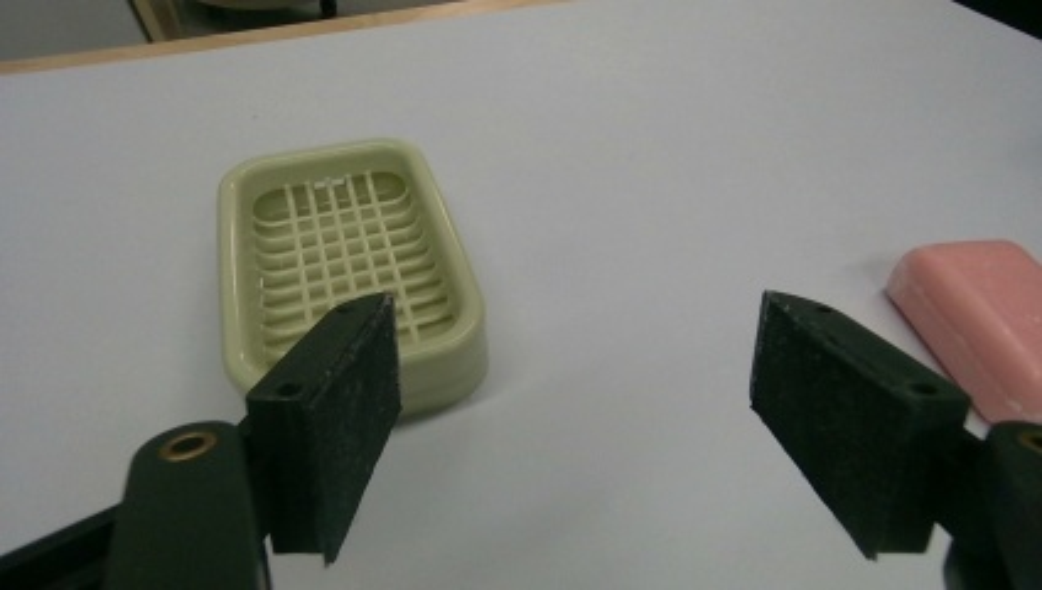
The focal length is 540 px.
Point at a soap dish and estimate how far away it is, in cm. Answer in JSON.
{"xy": [337, 234], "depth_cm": 22.7}
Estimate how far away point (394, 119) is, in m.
0.309
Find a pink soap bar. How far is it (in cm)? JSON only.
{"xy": [964, 288], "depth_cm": 20.9}
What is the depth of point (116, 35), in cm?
113.7
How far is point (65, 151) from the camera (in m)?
0.273
